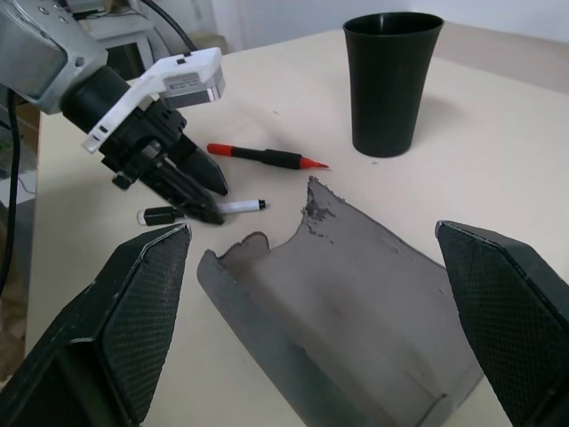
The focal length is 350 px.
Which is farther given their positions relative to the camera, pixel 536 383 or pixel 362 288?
pixel 362 288

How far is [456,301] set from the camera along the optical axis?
91 millimetres

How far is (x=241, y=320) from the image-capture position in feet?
0.601

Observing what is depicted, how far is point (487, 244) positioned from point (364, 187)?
0.234 meters

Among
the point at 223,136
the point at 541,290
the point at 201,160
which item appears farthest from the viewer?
the point at 223,136

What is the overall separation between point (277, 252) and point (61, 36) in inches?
7.57

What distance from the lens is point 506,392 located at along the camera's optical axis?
2.76 inches

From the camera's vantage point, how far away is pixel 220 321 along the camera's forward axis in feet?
0.719

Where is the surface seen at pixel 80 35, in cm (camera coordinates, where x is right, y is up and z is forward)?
(-12.9, 11.5, 22.4)

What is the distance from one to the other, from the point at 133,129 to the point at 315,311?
0.565 feet

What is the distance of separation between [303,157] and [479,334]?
0.274 meters

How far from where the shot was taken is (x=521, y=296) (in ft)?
0.215

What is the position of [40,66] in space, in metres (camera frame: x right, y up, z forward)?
(-0.145, 0.089, 0.211)

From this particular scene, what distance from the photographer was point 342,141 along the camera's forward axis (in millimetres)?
376

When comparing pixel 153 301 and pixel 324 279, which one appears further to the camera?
pixel 324 279

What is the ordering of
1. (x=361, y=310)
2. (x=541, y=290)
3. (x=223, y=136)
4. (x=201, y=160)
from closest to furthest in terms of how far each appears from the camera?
(x=541, y=290) < (x=361, y=310) < (x=201, y=160) < (x=223, y=136)

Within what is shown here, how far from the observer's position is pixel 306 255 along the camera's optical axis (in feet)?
0.803

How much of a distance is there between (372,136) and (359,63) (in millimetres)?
70

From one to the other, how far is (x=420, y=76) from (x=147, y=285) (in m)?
0.307

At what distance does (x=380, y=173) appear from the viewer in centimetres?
32.3

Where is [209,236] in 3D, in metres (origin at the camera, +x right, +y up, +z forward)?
(-0.055, -0.018, 0.276)

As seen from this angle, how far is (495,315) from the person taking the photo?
74mm

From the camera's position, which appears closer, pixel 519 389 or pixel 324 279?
pixel 519 389
